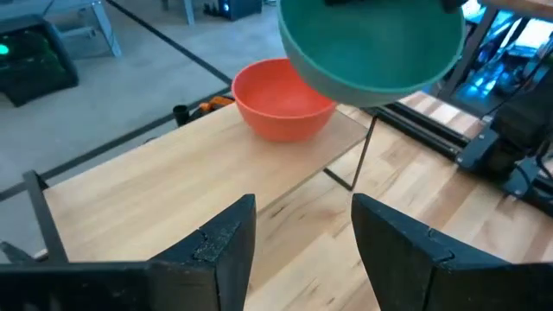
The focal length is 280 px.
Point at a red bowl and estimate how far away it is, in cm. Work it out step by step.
Position in the image: (281, 98)
Endpoints: (242, 69), (313, 135)
Apparent span = √((313 - 242)² + (135 - 69)²) = 97 px
Real span ≈ 14.2 cm
Distance from the camera = focal length · real span / apparent span = 280 · 14.2 / 97 = 41.0 cm
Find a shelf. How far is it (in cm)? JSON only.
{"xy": [207, 164], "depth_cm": 38.2}
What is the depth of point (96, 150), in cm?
178.8
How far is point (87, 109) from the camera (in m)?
2.10
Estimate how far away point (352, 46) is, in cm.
28.8
